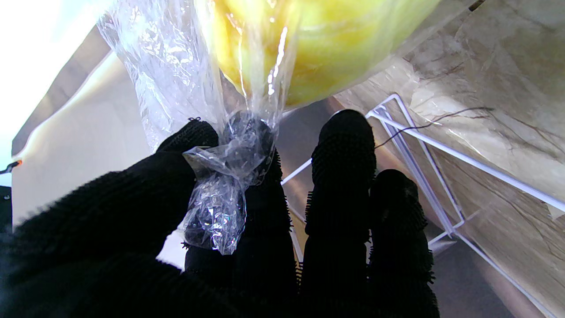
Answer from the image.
### Give an estimate of the distance between point [84, 164] and point [383, 97]. Give it in inches.
33.8

### How far from the camera would you say point [546, 165] is in inches?
5.4

### What depth does the camera see point [421, 48] at in inches?
6.4

### What is the depth value of point [84, 164] in inches?
29.3

### How far back is point [83, 137] relative to point [383, 97], as seen by the camera in inches?
19.2

### How far off is point [443, 145] from whoever took this picture in inches?
7.5

### Estimate depth: point [438, 249]. Give it in inches.
15.9

